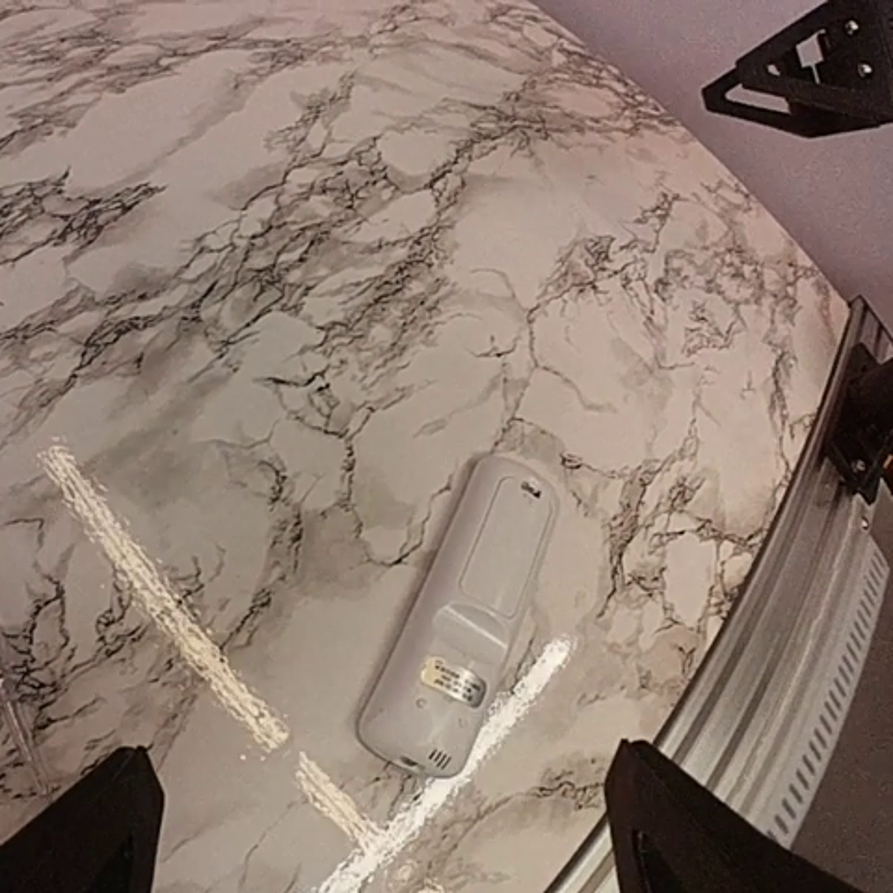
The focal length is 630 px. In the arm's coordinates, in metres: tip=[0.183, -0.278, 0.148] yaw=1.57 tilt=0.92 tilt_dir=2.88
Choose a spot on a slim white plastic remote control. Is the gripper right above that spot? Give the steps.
Slim white plastic remote control: pixel (425, 711)
Spot straight below the gripper: (263, 762)
Error right in the picture ≈ 0.056 m
Error up in the picture ≈ 0.019 m
Picture right, in the arm's axes = (cos(yaw), sin(yaw)) = (cos(1.57), sin(1.57)) = (0.001, 1.000)
Picture up, in the arm's axes = (-sin(yaw), cos(yaw)) = (-1.000, 0.001)
Move = error right × picture right + error up × picture up = 0.056 × (0.001, 1.000) + 0.019 × (-1.000, 0.001) = (-0.019, 0.056) m
Target = tip + move = (0.183, -0.278) + (-0.019, 0.056) = (0.164, -0.222) m
Distance to move = √((-0.019)² + 0.056²) = 0.059 m
Lined up (within 0.02 m)? 0.059 ≥ 0.02, so no
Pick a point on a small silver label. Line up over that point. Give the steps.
Small silver label: pixel (458, 683)
Spot straight below the gripper: (263, 762)
Error right in the picture ≈ 0.069 m
Error up in the picture ≈ 0.030 m
Picture right, in the arm's axes = (cos(yaw), sin(yaw)) = (cos(1.57), sin(1.57)) = (0.001, 1.000)
Picture up, in the arm's axes = (-sin(yaw), cos(yaw)) = (-1.000, 0.001)
Move = error right × picture right + error up × picture up = 0.069 × (0.001, 1.000) + 0.030 × (-1.000, 0.001) = (-0.030, 0.069) m
Target = tip + move = (0.183, -0.278) + (-0.030, 0.069) = (0.153, -0.209) m
Distance to move = √((-0.030)² + 0.069²) = 0.075 m
Lined up already (within 0.02 m)? 0.075 ≥ 0.02, so no
